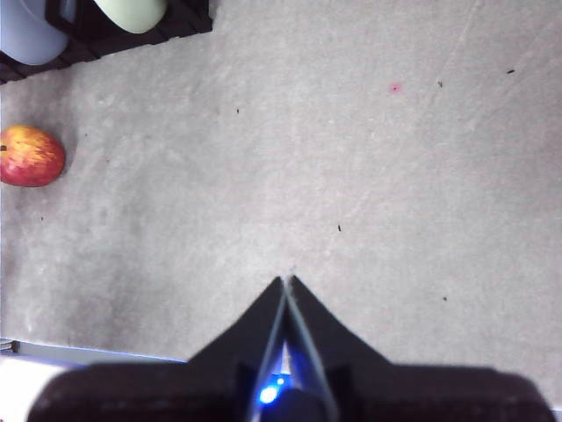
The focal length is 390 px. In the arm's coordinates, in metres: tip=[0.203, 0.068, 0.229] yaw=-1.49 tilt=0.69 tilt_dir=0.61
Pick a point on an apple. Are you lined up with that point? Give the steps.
Apple: pixel (32, 163)
Spot straight below the gripper: (385, 291)
Offset right in the picture ≈ -0.388 m
Offset up in the picture ≈ 0.143 m
Picture right, in the arm's axes = (cos(yaw), sin(yaw)) = (cos(-1.49), sin(-1.49)) = (0.081, -0.997)
Picture up, in the arm's axes = (-sin(yaw), cos(yaw)) = (0.997, 0.081)
Move = offset right × picture right + offset up × picture up = -0.388 × (0.081, -0.997) + 0.143 × (0.997, 0.081) = (0.111, 0.398) m
Target = tip + move = (0.203, 0.068) + (0.111, 0.398) = (0.314, 0.466) m
Length of the move = √(0.111² + 0.398²) = 0.413 m
Lined up (within 0.02 m)? 0.413 ≥ 0.02, so no
